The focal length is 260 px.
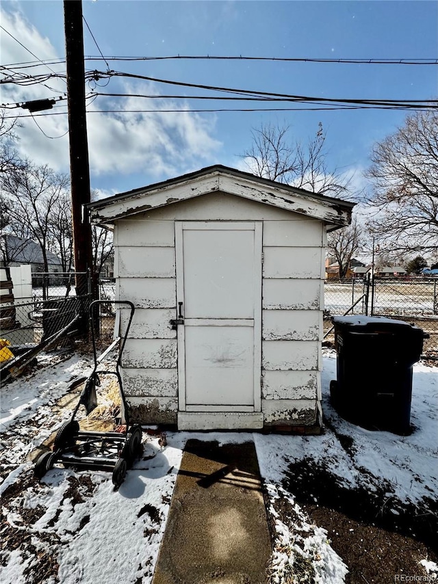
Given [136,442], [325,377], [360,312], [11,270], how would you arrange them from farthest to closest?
[360,312] > [11,270] > [325,377] > [136,442]

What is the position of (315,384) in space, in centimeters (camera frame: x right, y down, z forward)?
(106, 102, 283)

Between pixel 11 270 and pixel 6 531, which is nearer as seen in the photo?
pixel 6 531

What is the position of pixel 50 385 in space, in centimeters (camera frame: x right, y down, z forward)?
(-273, 151, 414)

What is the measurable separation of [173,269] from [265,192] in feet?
4.09

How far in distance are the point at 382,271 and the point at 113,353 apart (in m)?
56.8

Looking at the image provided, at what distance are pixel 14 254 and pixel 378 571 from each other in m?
26.2

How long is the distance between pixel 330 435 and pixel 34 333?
24.9 ft

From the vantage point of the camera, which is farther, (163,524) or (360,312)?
(360,312)

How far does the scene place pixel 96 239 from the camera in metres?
17.3

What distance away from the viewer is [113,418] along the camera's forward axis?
3.15 m

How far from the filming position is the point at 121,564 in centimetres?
156

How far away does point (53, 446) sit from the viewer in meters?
2.52

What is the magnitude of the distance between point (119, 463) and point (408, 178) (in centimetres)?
1923

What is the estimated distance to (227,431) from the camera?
2.88m

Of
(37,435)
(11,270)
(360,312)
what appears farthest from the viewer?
(360,312)

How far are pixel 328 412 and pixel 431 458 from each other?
1.07m

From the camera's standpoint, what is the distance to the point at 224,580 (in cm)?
148

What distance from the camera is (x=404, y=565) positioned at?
159 cm

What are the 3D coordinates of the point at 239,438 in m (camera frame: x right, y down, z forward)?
(0.22, 1.58, 2.76)

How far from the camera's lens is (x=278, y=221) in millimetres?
2725

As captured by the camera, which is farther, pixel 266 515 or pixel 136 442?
pixel 136 442

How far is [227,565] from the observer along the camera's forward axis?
156cm
